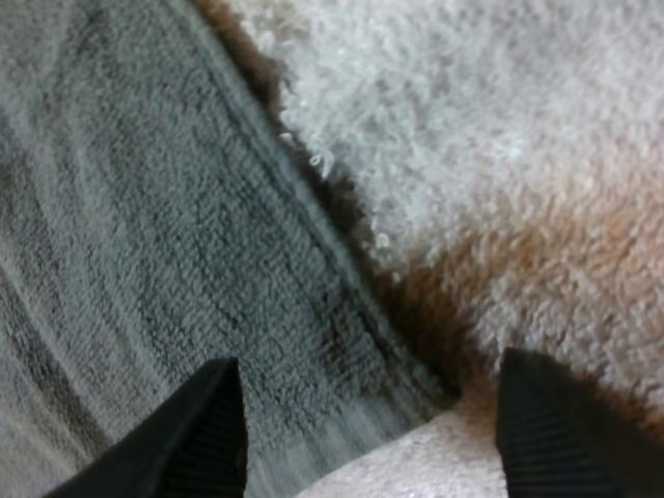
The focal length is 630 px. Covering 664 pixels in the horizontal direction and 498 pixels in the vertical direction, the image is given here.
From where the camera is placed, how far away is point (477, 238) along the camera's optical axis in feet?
0.37

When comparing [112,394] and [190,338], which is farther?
[112,394]

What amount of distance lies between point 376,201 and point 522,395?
4.5 cm

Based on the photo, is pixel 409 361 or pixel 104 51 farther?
pixel 104 51

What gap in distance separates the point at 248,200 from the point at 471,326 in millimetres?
61

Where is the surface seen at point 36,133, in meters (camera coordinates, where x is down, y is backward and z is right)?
(-0.040, -0.205, -0.097)

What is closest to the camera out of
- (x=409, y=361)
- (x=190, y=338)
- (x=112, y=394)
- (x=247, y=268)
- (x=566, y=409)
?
(x=566, y=409)

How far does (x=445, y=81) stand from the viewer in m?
0.11

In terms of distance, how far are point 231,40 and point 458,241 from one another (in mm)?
68

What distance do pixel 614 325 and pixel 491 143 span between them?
3.5cm

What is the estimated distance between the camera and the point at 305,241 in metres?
0.14

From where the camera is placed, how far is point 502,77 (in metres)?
0.10

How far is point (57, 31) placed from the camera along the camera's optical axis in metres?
0.18

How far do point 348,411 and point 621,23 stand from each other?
9.5 cm

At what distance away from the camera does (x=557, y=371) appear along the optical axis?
105mm

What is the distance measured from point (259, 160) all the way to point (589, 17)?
0.07m

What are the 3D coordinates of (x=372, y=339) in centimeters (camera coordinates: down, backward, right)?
(1.7, -13.3, 0.7)

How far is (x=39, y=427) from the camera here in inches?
10.37

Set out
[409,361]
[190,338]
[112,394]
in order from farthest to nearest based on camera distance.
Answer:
[112,394] > [190,338] > [409,361]

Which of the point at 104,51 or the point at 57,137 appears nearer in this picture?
the point at 104,51

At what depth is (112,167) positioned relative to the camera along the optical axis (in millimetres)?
180

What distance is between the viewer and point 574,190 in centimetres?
10.0

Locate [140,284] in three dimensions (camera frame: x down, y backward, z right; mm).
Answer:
(8, -186, -58)
